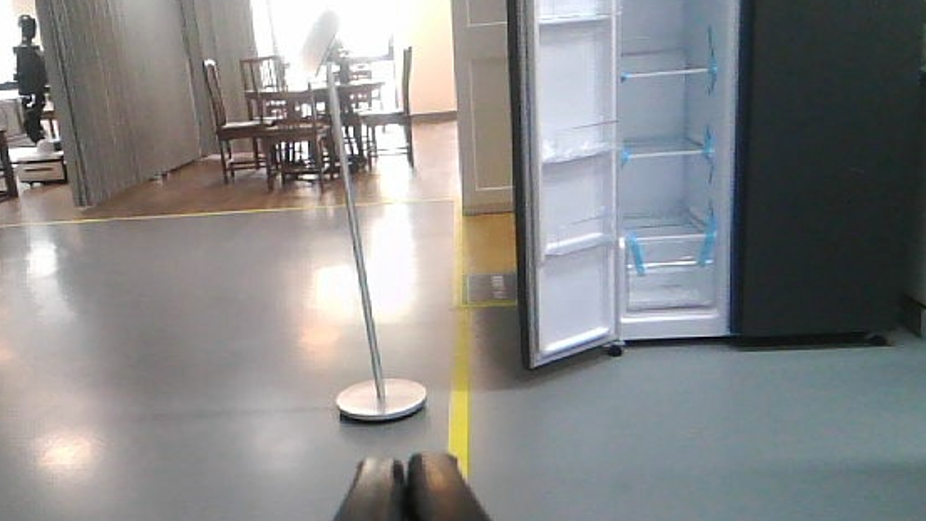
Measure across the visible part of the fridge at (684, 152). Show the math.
True span: about 112.8 cm
Endpoints: (514, 152), (901, 152)
Span in the image = 901 - 514 = 387 px
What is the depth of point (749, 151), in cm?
244.2
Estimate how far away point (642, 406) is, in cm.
227.1
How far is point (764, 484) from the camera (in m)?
1.84
